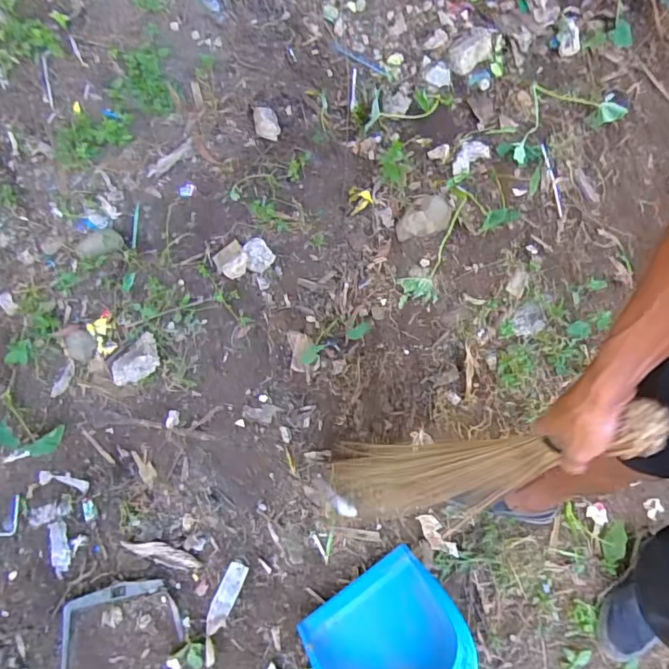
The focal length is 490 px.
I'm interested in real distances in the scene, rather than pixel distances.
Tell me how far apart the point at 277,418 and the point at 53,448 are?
0.53 metres

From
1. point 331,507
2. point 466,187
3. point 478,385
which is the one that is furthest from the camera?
point 466,187

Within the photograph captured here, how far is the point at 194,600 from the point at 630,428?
0.96 m

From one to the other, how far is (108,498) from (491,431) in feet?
3.02

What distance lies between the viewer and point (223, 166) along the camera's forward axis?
1.34 metres

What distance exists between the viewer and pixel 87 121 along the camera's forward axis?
4.054ft

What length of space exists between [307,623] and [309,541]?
0.16 m

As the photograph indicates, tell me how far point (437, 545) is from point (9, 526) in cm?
95.7

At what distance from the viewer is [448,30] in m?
1.51

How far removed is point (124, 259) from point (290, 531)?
763 mm

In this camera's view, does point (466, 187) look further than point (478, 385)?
Yes

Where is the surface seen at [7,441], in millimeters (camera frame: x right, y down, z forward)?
(-739, 242, 1118)

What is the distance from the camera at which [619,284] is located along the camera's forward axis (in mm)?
1265

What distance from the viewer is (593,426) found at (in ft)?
1.66

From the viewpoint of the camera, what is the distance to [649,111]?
1451mm

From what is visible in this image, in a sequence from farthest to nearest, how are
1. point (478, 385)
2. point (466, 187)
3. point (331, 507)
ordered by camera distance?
point (466, 187)
point (478, 385)
point (331, 507)

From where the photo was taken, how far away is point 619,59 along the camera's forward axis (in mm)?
1518

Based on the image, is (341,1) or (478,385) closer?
(478,385)

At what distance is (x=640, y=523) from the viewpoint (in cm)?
108.8

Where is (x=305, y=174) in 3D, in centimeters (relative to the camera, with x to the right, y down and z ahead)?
(-8.2, -44.8, 138.6)

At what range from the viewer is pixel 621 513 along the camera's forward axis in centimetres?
110.1

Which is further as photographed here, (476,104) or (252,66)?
(476,104)

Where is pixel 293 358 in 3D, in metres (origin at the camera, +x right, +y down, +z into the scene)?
(-0.104, 0.060, 1.258)
